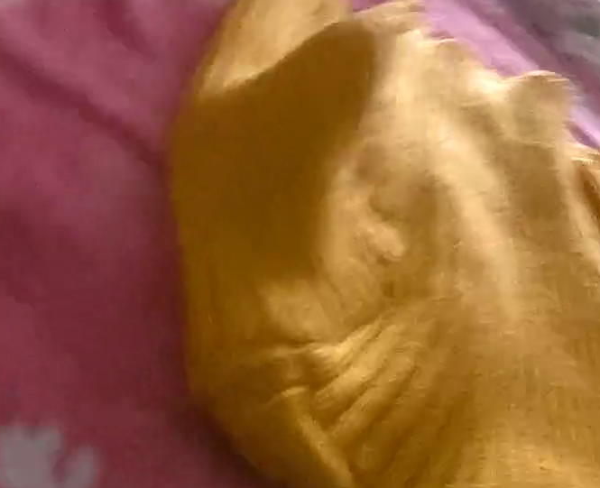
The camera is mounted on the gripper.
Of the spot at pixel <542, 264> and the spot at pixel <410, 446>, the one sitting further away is the spot at pixel <542, 264>.
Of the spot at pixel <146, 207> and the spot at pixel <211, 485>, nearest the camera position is the spot at pixel <211, 485>.
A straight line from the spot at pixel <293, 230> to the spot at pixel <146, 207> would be 4.9 centimetres long.
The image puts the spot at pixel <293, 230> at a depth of 19.2 centimetres.
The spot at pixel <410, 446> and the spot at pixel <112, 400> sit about 8.2 centimetres from each other.
